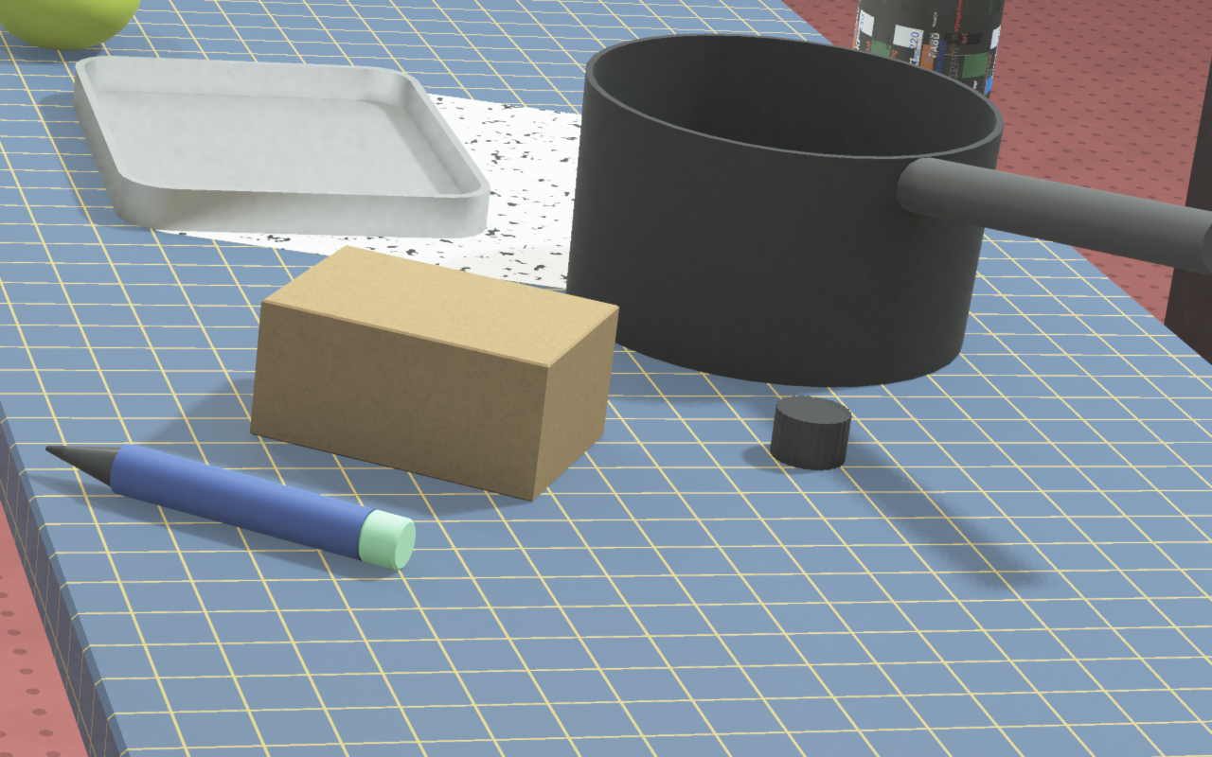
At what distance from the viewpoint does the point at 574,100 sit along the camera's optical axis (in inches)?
70.24

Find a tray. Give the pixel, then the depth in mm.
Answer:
[276, 149], 1645 mm

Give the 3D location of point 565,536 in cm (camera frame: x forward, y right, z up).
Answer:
(127.6, -1.4, -5.4)

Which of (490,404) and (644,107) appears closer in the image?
(490,404)

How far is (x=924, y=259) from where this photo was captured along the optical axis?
1444mm

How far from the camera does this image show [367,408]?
1.311 m

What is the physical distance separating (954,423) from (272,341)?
0.912 ft

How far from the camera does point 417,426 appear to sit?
1.307 meters

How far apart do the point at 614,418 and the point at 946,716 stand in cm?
25.6

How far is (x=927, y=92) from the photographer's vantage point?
5.067 feet

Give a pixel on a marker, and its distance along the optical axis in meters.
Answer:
(247,502), 1.239 meters

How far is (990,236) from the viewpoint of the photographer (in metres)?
1.657

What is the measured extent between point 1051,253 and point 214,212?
378 mm

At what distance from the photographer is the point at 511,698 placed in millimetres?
1150

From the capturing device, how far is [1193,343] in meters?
2.163

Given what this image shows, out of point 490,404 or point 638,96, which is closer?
point 490,404

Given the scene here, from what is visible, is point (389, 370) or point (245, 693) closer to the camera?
point (245, 693)

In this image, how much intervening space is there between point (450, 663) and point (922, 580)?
19.3 cm

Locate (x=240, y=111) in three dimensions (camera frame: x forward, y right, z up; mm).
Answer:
(1693, -168, 123)
